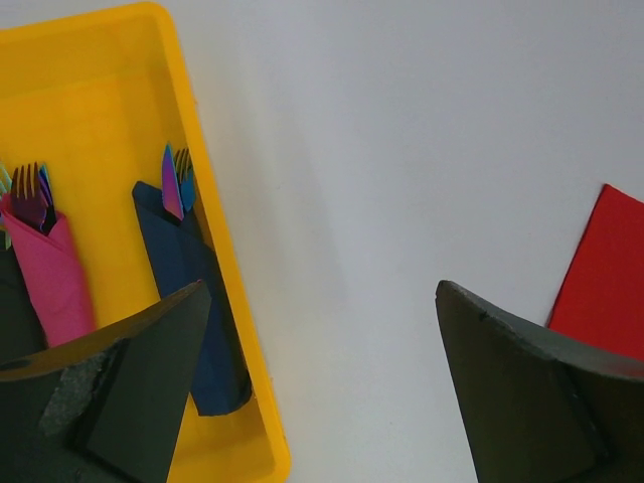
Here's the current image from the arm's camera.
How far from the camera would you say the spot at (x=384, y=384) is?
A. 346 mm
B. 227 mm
A
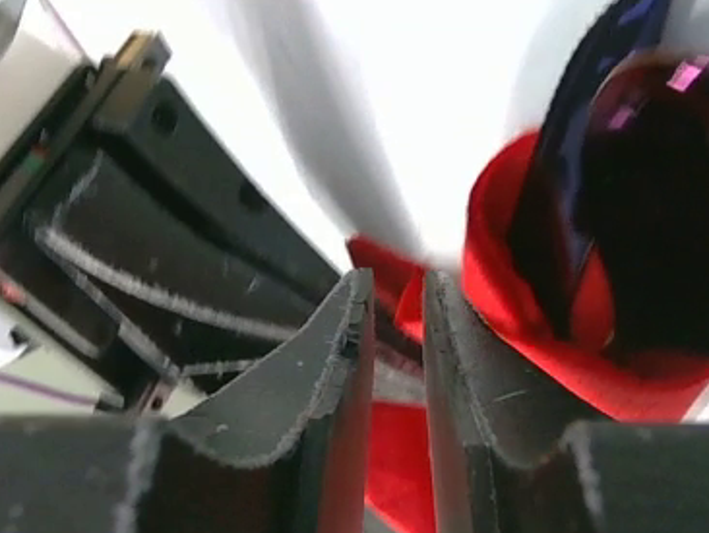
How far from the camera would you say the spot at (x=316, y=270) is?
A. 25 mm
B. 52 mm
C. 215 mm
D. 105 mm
C
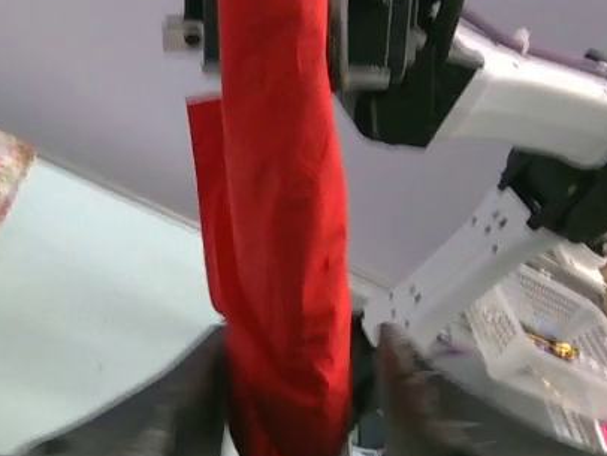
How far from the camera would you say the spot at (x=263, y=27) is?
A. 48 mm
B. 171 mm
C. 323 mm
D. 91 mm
D
